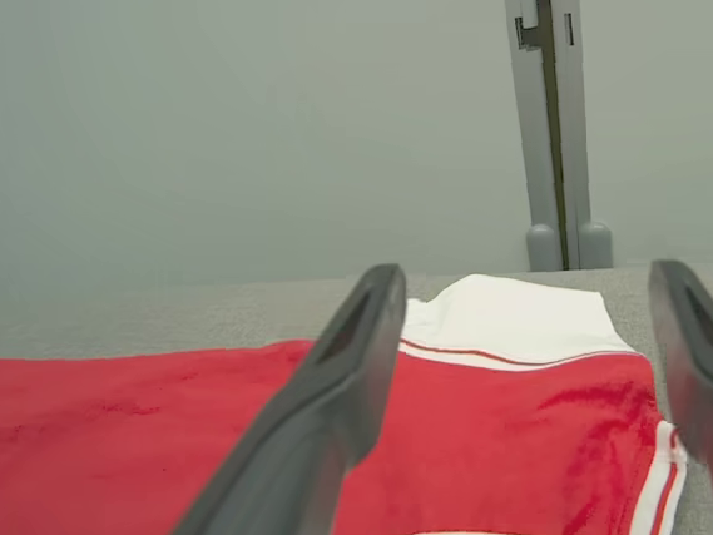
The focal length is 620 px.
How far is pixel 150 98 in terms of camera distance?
89.2cm

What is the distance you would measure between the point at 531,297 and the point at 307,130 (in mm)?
533

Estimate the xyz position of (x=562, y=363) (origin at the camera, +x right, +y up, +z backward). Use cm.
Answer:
(10.4, -5.0, -30.4)

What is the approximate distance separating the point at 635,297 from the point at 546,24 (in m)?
0.430

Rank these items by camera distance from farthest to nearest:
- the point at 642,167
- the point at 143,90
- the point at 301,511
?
the point at 143,90 > the point at 642,167 > the point at 301,511

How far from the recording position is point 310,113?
0.824 metres

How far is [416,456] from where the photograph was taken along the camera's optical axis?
0.281 meters

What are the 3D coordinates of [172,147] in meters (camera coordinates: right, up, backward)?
(-0.246, 0.167, -0.919)

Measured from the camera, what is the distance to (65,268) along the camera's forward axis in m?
1.095

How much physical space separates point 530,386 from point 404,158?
0.553 metres

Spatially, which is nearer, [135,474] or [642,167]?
[135,474]

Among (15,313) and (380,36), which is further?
(380,36)

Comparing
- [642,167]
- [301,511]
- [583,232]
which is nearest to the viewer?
[301,511]

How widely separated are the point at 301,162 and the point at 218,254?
0.212 m

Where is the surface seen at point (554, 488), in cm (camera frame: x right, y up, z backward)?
(7.9, -8.9, -24.2)

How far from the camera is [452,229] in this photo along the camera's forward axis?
83.6 cm

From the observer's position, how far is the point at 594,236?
0.756m

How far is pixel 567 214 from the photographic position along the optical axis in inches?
30.30

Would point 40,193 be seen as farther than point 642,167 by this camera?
Yes

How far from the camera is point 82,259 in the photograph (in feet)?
3.523

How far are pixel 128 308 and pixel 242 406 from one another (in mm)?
210

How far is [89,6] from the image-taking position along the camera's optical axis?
0.857m

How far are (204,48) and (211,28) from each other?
1.12 inches
